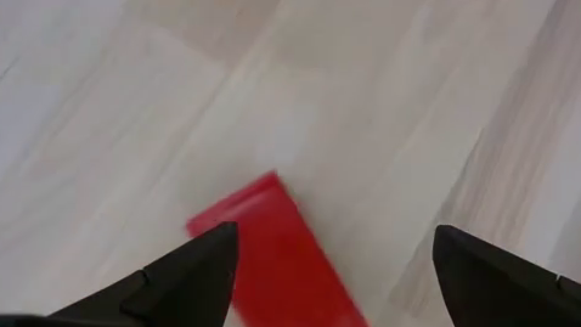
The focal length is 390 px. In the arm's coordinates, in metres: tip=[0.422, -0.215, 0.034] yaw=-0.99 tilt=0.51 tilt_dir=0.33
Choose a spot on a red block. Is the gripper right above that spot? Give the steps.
Red block: at (303, 320)
Where the gripper would land: (319, 238)
Gap right in the picture ≈ -0.005 m
Gap up in the picture ≈ -0.026 m
Picture right, in the arm's axes = (cos(yaw), sin(yaw)) = (cos(-0.99), sin(-0.99)) = (0.549, -0.836)
Picture up, in the arm's axes = (-sin(yaw), cos(yaw)) = (0.836, 0.549)
Move = gap right × picture right + gap up × picture up = -0.005 × (0.549, -0.836) + (-0.026) × (0.836, 0.549) = (-0.024, -0.010) m
New position = tip + move = (0.422, -0.215) + (-0.024, -0.010) = (0.398, -0.225) m
Length of the move = √((-0.024)² + (-0.010)²) = 0.026 m
Lined up (within 0.02 m)? 0.026 ≥ 0.02, so no
